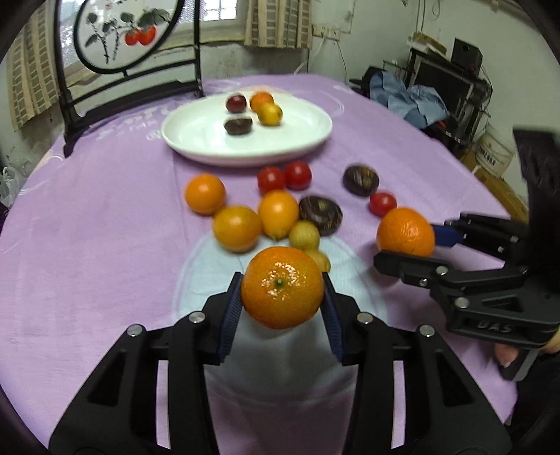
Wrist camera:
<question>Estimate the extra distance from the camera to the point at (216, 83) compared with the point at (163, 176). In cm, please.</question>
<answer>26.4</answer>
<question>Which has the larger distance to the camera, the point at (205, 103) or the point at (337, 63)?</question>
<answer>point at (337, 63)</answer>
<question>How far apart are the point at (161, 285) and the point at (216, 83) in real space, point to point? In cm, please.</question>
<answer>56.4</answer>
